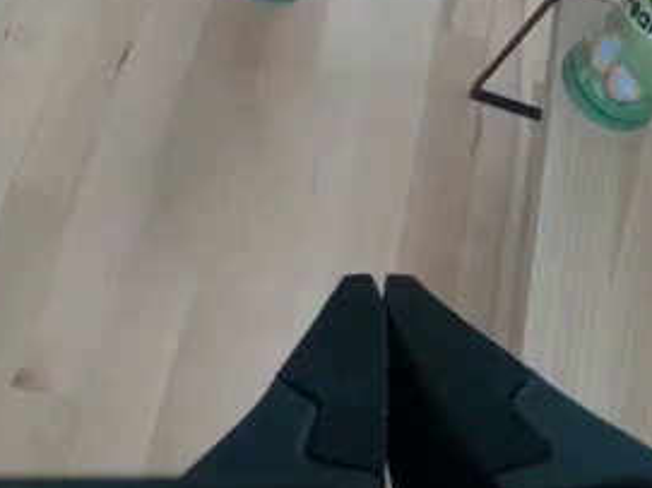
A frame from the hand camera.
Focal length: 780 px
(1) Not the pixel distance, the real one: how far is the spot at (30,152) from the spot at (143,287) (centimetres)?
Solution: 12.8 cm.
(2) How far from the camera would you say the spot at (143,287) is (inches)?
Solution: 21.1 in.
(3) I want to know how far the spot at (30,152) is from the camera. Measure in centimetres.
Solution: 54.2 cm.
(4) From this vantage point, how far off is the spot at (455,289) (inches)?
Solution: 23.5 in.
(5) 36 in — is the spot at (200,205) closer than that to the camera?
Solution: Yes.
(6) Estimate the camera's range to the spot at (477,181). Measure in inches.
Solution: 24.9 in.
